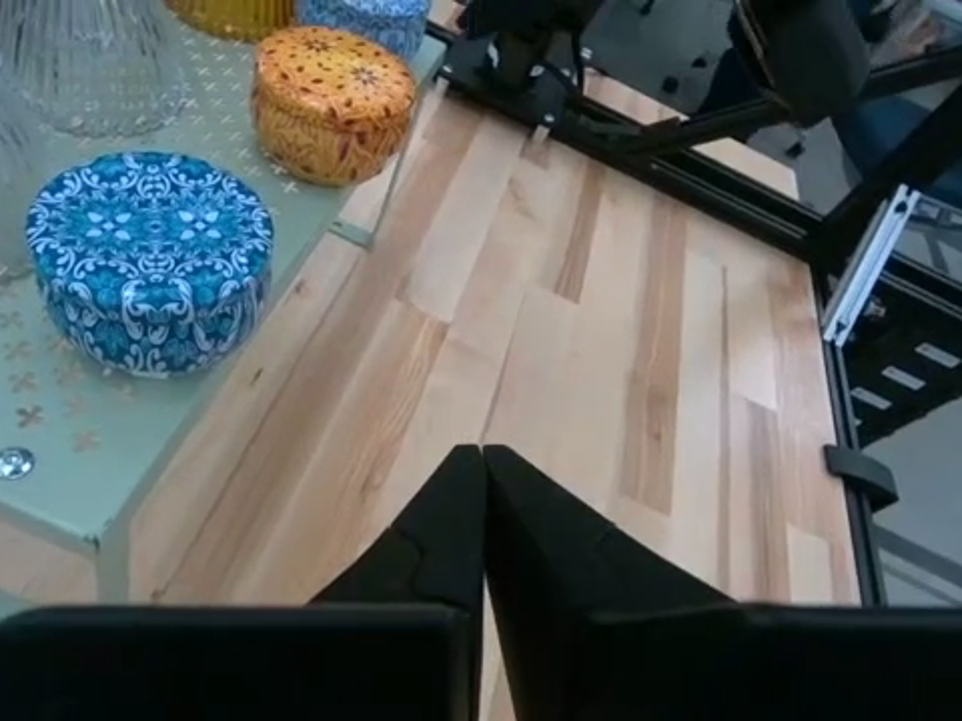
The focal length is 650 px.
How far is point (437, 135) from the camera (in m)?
0.60
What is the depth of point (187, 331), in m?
0.18
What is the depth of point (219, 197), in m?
0.20
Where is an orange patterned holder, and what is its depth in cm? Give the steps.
Pixel: (333, 91)
Edges: (251, 97), (410, 117)
Apparent size = √((410 − 251)² + (117 − 97)²) = 160 px
True size ≈ 6.1 cm
Depth = focal length × true size / apparent size = 650 × 6.1 / 160 = 24.8 cm
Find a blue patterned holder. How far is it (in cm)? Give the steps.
Pixel: (151, 227)
Edges: (35, 264), (269, 264)
Apparent size = 269 − 35 = 234 px
True size ≈ 6.0 cm
Depth = focal length × true size / apparent size = 650 × 6.0 / 234 = 16.7 cm
